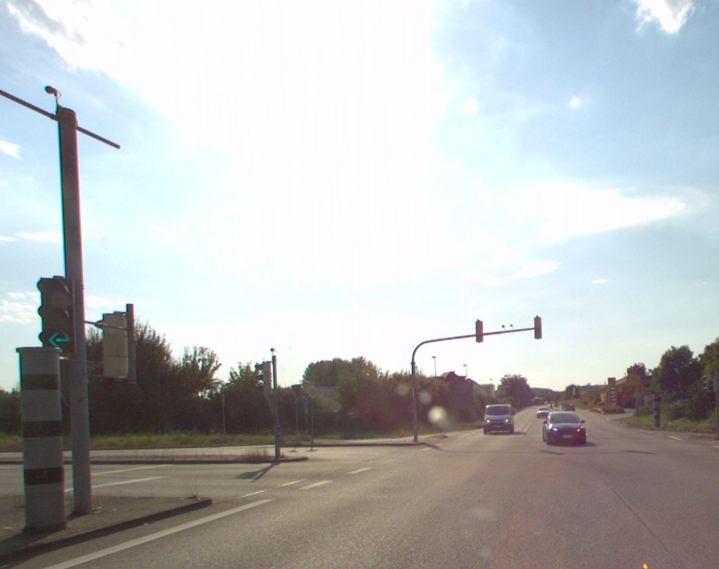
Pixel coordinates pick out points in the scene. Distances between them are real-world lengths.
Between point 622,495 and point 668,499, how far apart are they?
0.89m

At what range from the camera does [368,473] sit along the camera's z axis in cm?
1499

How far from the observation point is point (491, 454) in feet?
64.7

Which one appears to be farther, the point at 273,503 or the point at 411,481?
the point at 411,481

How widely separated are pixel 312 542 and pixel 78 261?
6163 millimetres

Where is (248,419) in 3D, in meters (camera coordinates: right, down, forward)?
(-7.89, 10.07, 46.26)

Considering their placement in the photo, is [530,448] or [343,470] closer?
[343,470]

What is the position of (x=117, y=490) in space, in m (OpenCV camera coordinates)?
(-5.19, 4.62, 14.31)

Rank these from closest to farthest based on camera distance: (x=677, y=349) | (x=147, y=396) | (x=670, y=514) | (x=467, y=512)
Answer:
(x=670, y=514), (x=467, y=512), (x=147, y=396), (x=677, y=349)

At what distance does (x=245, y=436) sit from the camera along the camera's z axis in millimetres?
39207

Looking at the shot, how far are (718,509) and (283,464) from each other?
14488 millimetres

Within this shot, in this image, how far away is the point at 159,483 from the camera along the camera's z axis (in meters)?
15.4

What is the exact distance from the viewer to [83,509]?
32.8ft

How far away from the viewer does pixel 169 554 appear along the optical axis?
23.1 ft

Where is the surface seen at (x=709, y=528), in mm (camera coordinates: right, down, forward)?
(4237, 2899, 5915)

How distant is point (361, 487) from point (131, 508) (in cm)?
412

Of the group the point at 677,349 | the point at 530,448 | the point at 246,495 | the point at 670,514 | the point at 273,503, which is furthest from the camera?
the point at 677,349

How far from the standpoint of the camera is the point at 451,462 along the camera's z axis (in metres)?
17.0

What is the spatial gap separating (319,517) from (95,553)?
2779mm

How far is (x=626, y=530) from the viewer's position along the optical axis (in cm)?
628

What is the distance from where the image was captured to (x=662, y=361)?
61.0 metres

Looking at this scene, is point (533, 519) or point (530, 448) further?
point (530, 448)

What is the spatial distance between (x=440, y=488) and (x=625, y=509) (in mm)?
4387
